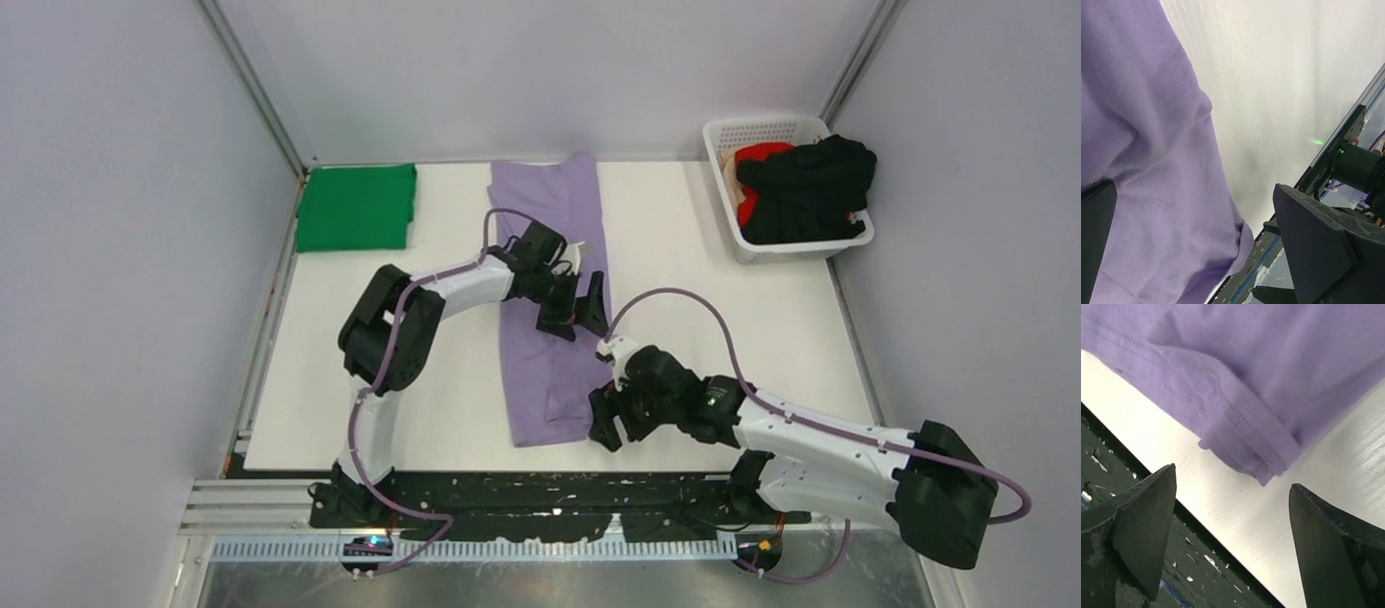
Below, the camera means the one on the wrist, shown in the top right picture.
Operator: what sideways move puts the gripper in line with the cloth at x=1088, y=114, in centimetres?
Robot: 4.6 cm to the left
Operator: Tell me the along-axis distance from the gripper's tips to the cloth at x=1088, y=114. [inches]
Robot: 0.4 in
